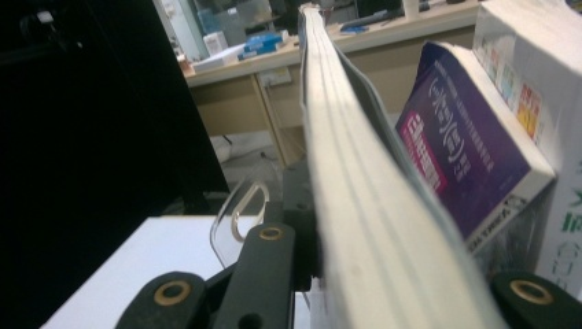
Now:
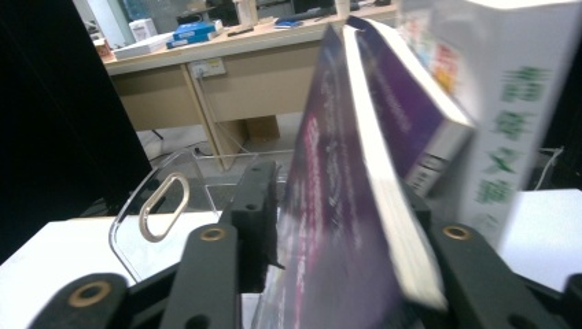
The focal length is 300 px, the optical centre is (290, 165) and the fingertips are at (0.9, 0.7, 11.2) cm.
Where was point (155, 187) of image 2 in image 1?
[243, 194]
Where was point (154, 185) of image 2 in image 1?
[242, 193]
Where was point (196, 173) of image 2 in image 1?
[274, 181]
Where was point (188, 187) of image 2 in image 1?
[268, 194]
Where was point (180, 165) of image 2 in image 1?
[262, 174]
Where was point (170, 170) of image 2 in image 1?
[254, 179]
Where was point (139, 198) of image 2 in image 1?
[231, 203]
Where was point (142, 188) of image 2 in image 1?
[233, 195]
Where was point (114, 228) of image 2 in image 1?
[214, 228]
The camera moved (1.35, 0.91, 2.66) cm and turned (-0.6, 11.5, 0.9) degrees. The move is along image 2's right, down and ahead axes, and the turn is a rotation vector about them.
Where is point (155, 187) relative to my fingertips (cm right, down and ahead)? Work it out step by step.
Same point in image 1: (243, 194)
Lens distortion: small
Corrected for the turn = (243, 194) rotated by (0.6, -11.5, -0.9) degrees = (179, 194)
Shift in x = 179 − 155 = 24 px
Pixels from centre = 179 − 290 = -111 px
Depth = (focal length × move right − pixels from centre × move ahead) ÷ shift = (300 × 1.35 − (-111) × 2.66) ÷ 24 = (405 − (-295.26)) ÷ 24 = 700.26 ÷ 24 = 29.2 cm
Right of the camera = (x − centre x) × depth ÷ focal length = (155 − 290) × 29.2 ÷ 300 = -13.1 cm
Down from the camera = (y − centre y) × depth ÷ focal length = (187 − 165) × 29.2 ÷ 300 = 2.1 cm
From the fingertips = (right, down, depth) − fingertips = (-13.1, 2.1, 29.2) − (0.9, 0.7, 11.2) = (-14.0, 1.4, 18.0) cm
Between the fingers? no
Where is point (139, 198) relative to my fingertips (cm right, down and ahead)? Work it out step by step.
Same point in image 1: (231, 203)
Lens distortion: small
Corrected for the turn = (231, 203) rotated by (0.6, -11.5, -0.9) degrees = (166, 204)
Shift in x = 166 − 139 = 27 px
Pixels from centre = 166 − 290 = -124 px
Depth = (focal length × move right − pixels from centre × move ahead) ÷ shift = (300 × 1.35 − (-124) × 2.66) ÷ 27 = (405 − (-329.84)) ÷ 27 = 734.84 ÷ 27 = 27.2 cm
Right of the camera ≈ -13.9 cm
Down from the camera ≈ 3.0 cm
From the fingertips = (right, down, depth) − fingertips = (-13.9, 3.0, 27.2) − (0.9, 0.7, 11.2) = (-14.8, 2.3, 16.0) cm
Between the fingers? no
